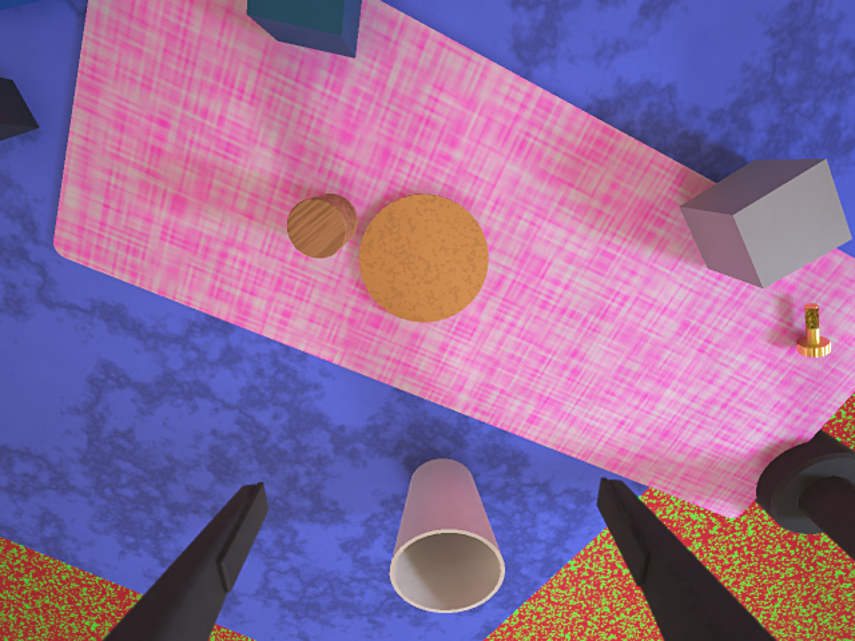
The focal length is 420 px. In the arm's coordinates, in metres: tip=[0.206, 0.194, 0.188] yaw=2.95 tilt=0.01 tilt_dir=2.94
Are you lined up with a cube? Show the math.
Cube: pixel (767, 219)
Spot straight below the gripper: (425, 272)
Gap right in the picture ~ 0.200 m
Gap up in the picture ~ 0.039 m
Picture right, in the arm's axes = (cos(yaw), sin(yaw)) = (cos(2.95), sin(2.95)) = (-0.982, 0.190)
Picture up, in the arm's axes = (-sin(yaw), cos(yaw)) = (-0.190, -0.982)
Move = gap right * picture right + gap up * picture up = 0.200 * (-0.982, 0.190) + 0.039 * (-0.190, -0.982) = (-0.204, 0.000) m
Target = tip + move = (0.206, 0.194) + (-0.204, 0.000) = (0.002, 0.194) m
Distance to move = sqrt((-0.204)**2 + 0.000**2) = 0.204 m
Lined up (within 0.02 m)? 0.204 >= 0.02, so no
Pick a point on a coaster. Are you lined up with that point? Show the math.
Coaster: pixel (424, 258)
Spot straight below the gripper: (425, 272)
Gap right in the picture ~ -0.002 m
Gap up in the picture ~ 0.010 m
Picture right, in the arm's axes = (cos(yaw), sin(yaw)) = (cos(2.95), sin(2.95)) = (-0.982, 0.190)
Picture up, in the arm's axes = (-sin(yaw), cos(yaw)) = (-0.190, -0.982)
Move = gap right * picture right + gap up * picture up = -0.002 * (-0.982, 0.190) + 0.010 * (-0.190, -0.982) = (0.000, -0.010) m
Target = tip + move = (0.206, 0.194) + (0.000, -0.010) = (0.206, 0.184) m
Distance to move = sqrt(0.000**2 + (-0.010)**2) = 0.010 m
Lined up (within 0.02 m)? 0.010 < 0.02, so yes
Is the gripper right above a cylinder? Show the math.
Cylinder: pixel (322, 225)
Spot straight below the gripper: (425, 272)
Gap right in the picture ~ -0.062 m
Gap up in the picture ~ 0.041 m
Picture right, in the arm's axes = (cos(yaw), sin(yaw)) = (cos(2.95), sin(2.95)) = (-0.982, 0.190)
Picture up, in the arm's axes = (-sin(yaw), cos(yaw)) = (-0.190, -0.982)
Move = gap right * picture right + gap up * picture up = -0.062 * (-0.982, 0.190) + 0.041 * (-0.190, -0.982) = (0.053, -0.052) m
Target = tip + move = (0.206, 0.194) + (0.053, -0.052) = (0.259, 0.142) m
Distance to move = sqrt(0.053**2 + (-0.052)**2) = 0.074 m
Lined up (within 0.02 m)? 0.074 >= 0.02, so no
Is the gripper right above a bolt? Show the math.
Bolt: pixel (812, 334)
Spot straight below the gripper: (425, 272)
Gap right in the picture ~ 0.292 m
Gap up in the picture ~ -0.053 m
Picture right, in the arm's axes = (cos(yaw), sin(yaw)) = (cos(2.95), sin(2.95)) = (-0.982, 0.190)
Picture up, in the arm's axes = (-sin(yaw), cos(yaw)) = (-0.190, -0.982)
Move = gap right * picture right + gap up * picture up = 0.292 * (-0.982, 0.190) + (-0.053) * (-0.190, -0.982) = (-0.277, 0.108) m
Target = tip + move = (0.206, 0.194) + (-0.277, 0.108) = (-0.071, 0.302) m
Distance to move = sqrt((-0.277)**2 + 0.108**2) = 0.297 m
Lined up (within 0.02 m)? 0.297 >= 0.02, so no
